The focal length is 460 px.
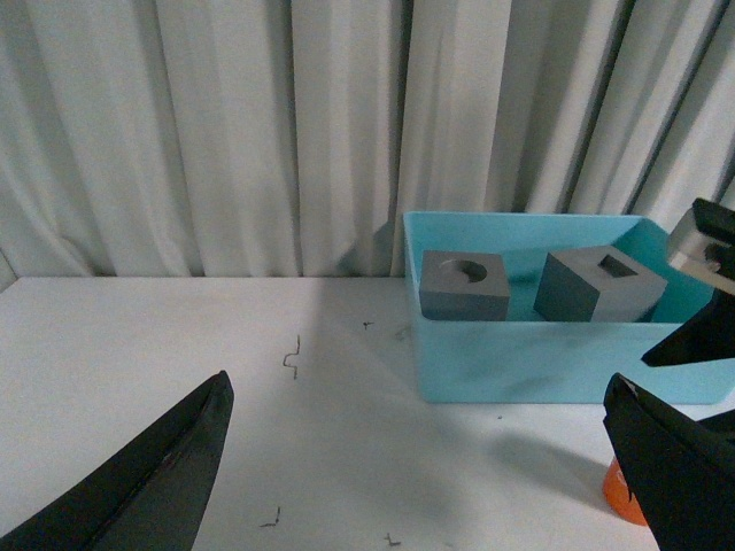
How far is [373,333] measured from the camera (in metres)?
0.53

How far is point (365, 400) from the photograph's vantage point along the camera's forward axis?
1.467ft

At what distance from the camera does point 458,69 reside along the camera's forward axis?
47.2 centimetres

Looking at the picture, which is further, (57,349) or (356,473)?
(57,349)

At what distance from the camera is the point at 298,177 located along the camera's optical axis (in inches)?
21.54

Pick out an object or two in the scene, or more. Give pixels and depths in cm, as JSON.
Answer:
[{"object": "round-recess cube", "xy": [464, 287], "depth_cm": 44.7}]

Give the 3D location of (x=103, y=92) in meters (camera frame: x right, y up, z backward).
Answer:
(-0.273, 0.197, -0.470)

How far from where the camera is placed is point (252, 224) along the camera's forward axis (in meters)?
0.57

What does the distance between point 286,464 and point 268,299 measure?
0.25 meters

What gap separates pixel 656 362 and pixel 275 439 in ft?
0.99

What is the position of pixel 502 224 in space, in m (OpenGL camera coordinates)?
(0.166, 0.071, -0.562)

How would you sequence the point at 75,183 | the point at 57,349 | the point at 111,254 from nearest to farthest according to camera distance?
the point at 57,349 → the point at 75,183 → the point at 111,254

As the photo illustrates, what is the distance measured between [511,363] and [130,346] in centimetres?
40.4

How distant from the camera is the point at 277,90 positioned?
1.598 ft

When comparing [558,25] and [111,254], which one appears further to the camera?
[111,254]

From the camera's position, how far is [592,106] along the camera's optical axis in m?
0.52

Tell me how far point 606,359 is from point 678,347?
0.14 m

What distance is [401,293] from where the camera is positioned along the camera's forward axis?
0.61 meters
